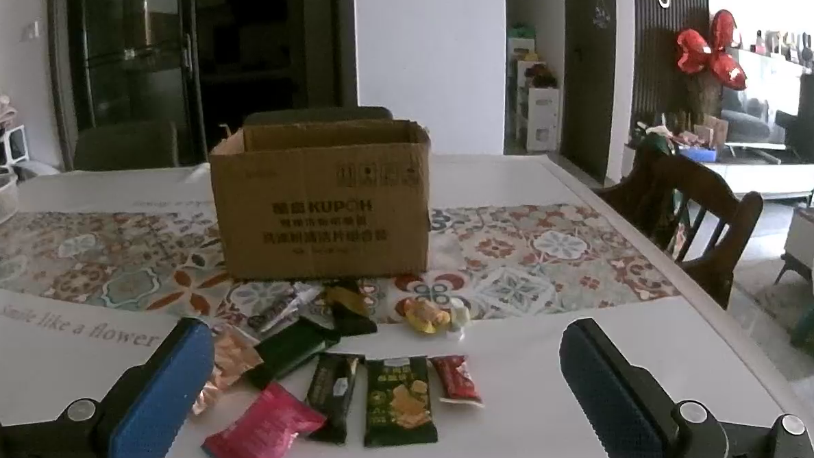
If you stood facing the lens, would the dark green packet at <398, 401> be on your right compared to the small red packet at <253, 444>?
no

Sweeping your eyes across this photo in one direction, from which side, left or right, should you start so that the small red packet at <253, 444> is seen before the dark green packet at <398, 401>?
left

